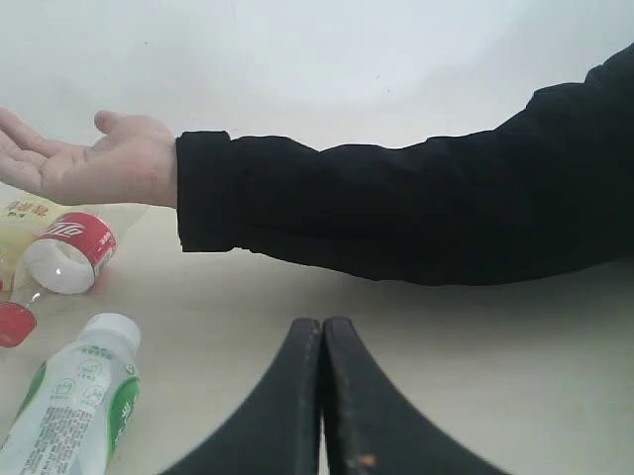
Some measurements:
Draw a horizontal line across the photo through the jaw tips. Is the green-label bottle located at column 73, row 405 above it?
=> No.
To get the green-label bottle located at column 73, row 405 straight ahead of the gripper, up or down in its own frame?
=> Down.
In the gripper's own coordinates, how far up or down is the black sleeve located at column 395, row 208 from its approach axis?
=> Down by 2.8 centimetres.
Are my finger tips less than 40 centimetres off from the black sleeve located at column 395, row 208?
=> Yes.
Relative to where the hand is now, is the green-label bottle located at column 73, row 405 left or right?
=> Left.
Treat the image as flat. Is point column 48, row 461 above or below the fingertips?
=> Below.
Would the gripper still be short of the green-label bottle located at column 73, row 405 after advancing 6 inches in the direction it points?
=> No.
